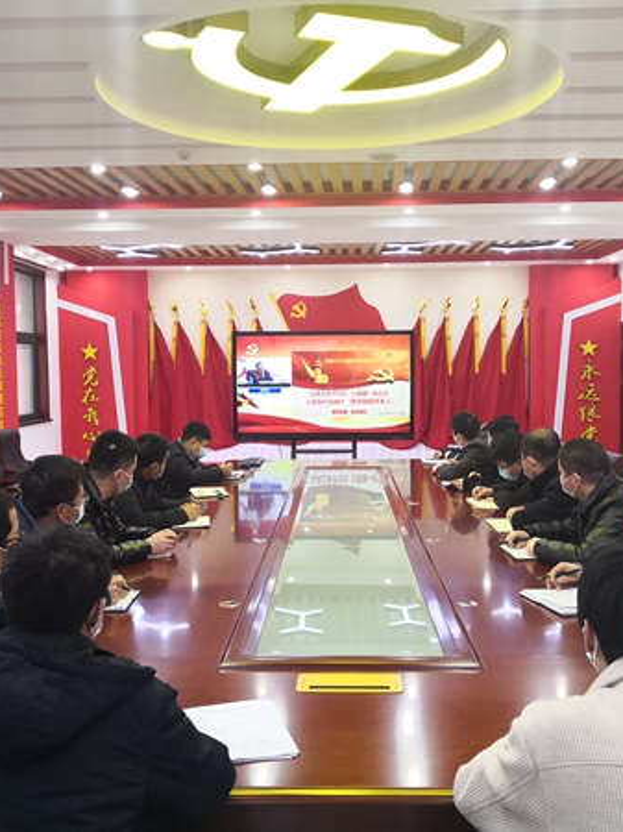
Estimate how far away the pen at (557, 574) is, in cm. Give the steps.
Edge pixels: (539, 576), (579, 578)
Physical span parallel to the image plane ≈ 14.6 cm
Span in pixels = √((579 − 539)² + (578 − 576)²) = 40 px
Focal length ≈ 870 px
Distance from the camera = focal length × physical span ÷ span in pixels = 870 × 14.6 ÷ 40 = 317.6 cm
